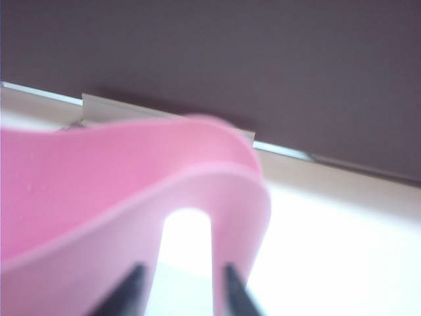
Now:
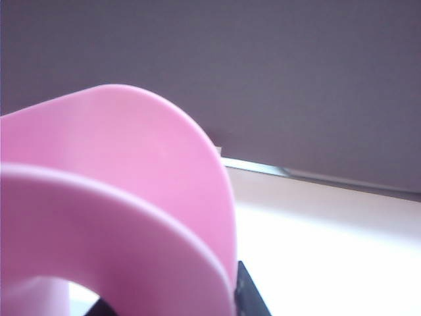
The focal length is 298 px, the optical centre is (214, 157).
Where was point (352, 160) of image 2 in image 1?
[374, 150]
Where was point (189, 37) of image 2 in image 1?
[233, 35]
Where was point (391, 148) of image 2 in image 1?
[411, 142]
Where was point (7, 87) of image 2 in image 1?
[76, 69]
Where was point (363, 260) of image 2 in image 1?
[369, 237]
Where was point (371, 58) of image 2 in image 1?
[398, 60]
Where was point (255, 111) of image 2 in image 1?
[288, 102]
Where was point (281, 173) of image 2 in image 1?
[307, 158]
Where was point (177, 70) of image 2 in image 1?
[221, 63]
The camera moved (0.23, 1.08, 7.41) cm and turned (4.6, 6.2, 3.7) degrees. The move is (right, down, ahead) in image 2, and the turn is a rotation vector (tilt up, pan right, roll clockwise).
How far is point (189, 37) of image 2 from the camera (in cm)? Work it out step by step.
Match in image 1: (233, 35)
Lens distortion: small
Without the rotation = (233, 35) rotated by (-4.6, -6.2, -3.7) degrees = (194, 62)
Parallax in y = 62 - 37 = 25 px
Pixels from centre = 62 - 157 = -95 px
Depth = (focal length * move down - pixels from centre * move ahead) / parallax = (298 * 1.08 - (-95) * 7.41) / 25 = (321.84 - (-703.95)) / 25 = 1025.79 / 25 = 41.0 cm
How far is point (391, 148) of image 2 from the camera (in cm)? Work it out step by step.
Match in image 1: (411, 142)
Lens distortion: small
Without the rotation = (411, 142) rotated by (-4.6, -6.2, -3.7) degrees = (367, 155)
Parallax in x = 367 - 391 = -24 px
Pixels from centre = 367 - 214 = 153 px
Depth = (focal length * move right - pixels from centre * move ahead) / parallax = (298 * 0.23 - 153 * 7.41) / (-24) = (68.54 - 1133.73) / (-24) = -1065.19 / (-24) = 44.4 cm
